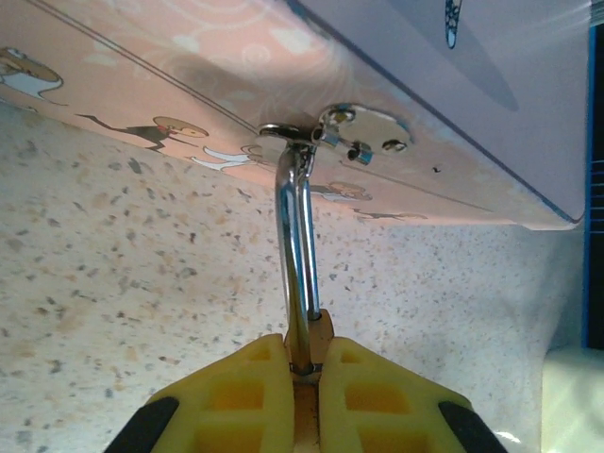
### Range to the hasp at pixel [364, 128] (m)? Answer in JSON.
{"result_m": 0.073}

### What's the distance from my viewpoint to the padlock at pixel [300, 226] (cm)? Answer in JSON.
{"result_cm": 8.0}

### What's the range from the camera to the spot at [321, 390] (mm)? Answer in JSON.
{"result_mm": 66}

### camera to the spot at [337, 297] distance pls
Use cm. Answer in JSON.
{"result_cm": 17.3}

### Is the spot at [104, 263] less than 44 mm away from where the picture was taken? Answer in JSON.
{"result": false}

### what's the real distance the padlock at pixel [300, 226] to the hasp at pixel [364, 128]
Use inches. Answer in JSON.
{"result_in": 1.0}

